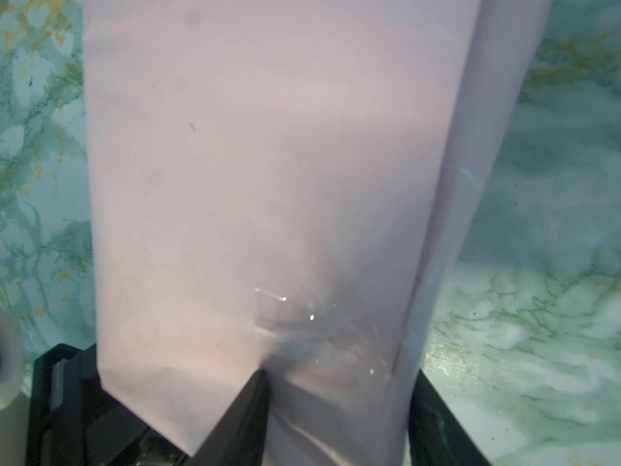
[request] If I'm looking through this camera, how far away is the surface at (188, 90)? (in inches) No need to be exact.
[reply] 3 in.
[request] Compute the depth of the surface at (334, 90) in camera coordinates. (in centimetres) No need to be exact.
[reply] 7 cm.
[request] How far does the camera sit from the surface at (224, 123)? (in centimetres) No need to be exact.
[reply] 8 cm.
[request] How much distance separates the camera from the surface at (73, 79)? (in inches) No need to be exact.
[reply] 9 in.
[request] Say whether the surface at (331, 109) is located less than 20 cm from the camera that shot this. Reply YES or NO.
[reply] YES.
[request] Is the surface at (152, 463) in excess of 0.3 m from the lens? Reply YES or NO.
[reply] NO.
